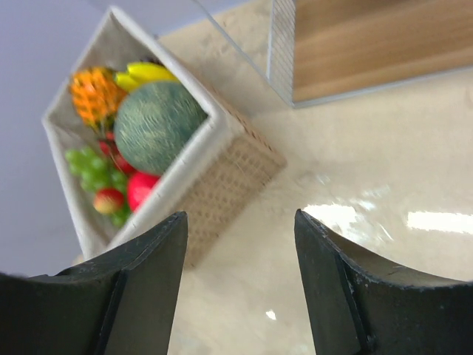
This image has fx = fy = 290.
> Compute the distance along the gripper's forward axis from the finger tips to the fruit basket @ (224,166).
6.4 in.
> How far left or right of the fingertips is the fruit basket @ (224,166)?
Left: 0.8 in.
